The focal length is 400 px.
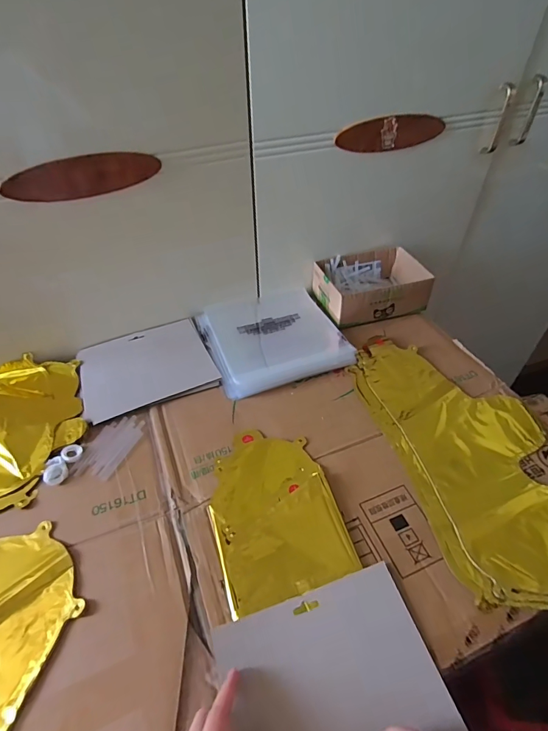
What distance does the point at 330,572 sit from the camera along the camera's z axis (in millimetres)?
429

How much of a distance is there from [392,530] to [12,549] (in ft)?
1.427

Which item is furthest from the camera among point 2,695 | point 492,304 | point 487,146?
point 492,304

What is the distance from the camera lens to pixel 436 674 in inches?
14.64

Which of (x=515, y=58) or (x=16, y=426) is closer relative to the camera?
(x=16, y=426)

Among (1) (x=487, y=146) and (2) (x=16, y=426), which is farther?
(1) (x=487, y=146)

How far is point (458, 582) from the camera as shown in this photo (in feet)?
1.407

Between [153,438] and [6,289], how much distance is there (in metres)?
0.311

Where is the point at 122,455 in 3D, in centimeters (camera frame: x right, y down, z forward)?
(-20.6, 12.2, 53.8)

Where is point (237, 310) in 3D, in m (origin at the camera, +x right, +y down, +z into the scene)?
(-0.068, -0.101, 0.738)

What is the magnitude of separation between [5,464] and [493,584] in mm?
601

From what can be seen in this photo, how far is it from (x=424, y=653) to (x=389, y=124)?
69.4 cm

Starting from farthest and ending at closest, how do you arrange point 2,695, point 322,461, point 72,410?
point 72,410, point 322,461, point 2,695

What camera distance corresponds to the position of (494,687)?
572mm

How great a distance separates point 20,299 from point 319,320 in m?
0.477

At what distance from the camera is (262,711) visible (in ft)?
1.124

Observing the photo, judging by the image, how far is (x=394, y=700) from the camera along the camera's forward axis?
352mm

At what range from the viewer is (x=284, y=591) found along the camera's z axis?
0.419 meters

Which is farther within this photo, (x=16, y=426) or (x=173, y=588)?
(x=16, y=426)

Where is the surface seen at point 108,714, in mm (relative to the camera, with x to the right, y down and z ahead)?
(-147, 309, 352)

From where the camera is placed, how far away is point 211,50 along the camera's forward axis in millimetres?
614

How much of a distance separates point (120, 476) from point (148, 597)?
15.5 cm

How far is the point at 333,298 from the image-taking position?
692 mm
